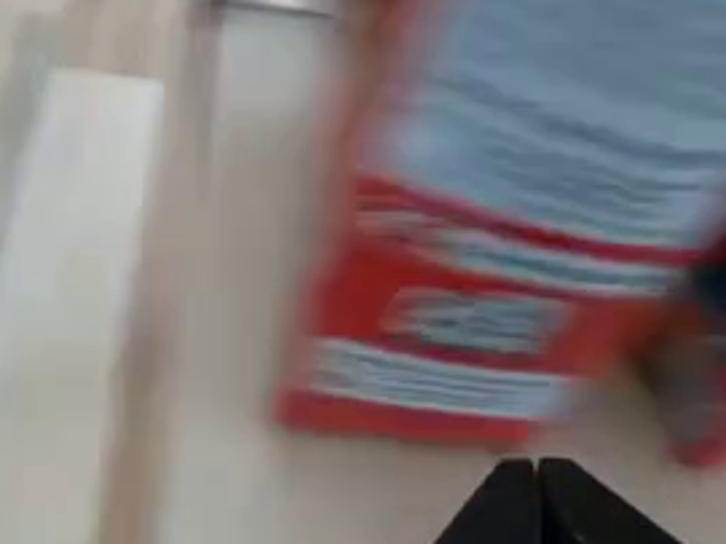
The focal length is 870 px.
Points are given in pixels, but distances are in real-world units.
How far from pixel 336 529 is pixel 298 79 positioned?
21.3 cm

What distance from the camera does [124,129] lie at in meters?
0.367

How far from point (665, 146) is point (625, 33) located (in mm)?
15

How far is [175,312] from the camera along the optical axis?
319 mm

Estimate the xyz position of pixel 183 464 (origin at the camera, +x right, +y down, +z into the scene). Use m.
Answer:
(-0.058, 0.063, 0.285)

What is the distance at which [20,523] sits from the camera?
0.870ft

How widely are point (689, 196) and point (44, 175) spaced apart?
29.8 centimetres

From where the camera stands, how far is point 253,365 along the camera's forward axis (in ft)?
1.023

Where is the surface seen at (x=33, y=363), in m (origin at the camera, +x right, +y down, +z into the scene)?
(-0.108, 0.031, 0.298)

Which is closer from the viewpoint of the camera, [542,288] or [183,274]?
[542,288]

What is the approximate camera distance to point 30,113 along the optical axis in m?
0.362

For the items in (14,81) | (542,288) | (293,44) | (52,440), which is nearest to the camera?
(542,288)

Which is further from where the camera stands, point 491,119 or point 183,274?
point 183,274

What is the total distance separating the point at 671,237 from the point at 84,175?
0.952ft

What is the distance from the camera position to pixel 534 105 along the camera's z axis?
0.278 feet

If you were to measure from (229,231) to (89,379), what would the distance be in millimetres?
81

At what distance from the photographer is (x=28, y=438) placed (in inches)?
11.11

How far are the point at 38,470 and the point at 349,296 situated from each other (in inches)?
7.90

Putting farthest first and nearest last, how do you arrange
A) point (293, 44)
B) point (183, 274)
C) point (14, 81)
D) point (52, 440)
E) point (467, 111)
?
point (293, 44), point (14, 81), point (183, 274), point (52, 440), point (467, 111)

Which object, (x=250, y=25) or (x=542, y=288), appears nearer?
(x=542, y=288)

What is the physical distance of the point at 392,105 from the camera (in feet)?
0.284

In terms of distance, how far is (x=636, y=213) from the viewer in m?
0.095

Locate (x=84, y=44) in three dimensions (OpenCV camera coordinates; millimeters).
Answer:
(-117, -96, 392)
